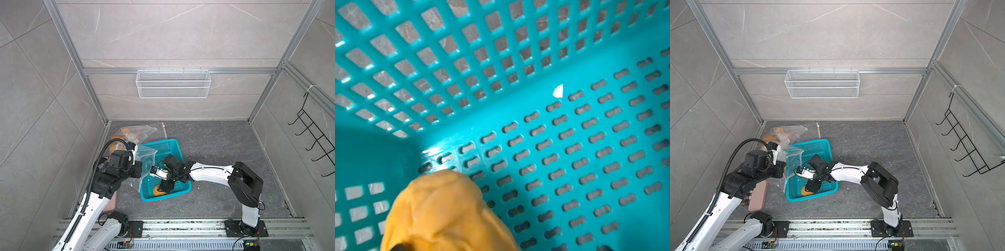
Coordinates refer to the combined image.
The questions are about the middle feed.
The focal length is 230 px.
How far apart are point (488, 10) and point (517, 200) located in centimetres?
9.7

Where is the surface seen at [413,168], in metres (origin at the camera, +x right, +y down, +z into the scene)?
(-0.057, 0.026, 0.152)

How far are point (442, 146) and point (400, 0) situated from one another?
0.091 meters

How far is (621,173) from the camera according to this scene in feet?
0.427

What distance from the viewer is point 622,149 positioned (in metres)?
0.132

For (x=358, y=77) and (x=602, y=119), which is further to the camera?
(x=602, y=119)

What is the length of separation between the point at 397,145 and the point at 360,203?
0.118ft

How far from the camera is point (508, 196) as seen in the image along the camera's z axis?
14.1cm

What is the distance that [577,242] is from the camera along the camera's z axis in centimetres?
13.1

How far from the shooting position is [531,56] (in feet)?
0.407

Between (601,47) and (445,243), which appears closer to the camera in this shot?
(445,243)

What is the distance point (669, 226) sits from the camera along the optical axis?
0.123 meters

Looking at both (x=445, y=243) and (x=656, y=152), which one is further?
(x=656, y=152)

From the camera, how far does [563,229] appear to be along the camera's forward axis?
13.1 cm

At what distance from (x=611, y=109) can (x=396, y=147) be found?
134 millimetres

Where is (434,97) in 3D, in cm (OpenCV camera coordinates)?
(-4.1, -1.6, 14.1)

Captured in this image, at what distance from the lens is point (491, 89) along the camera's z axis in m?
0.137
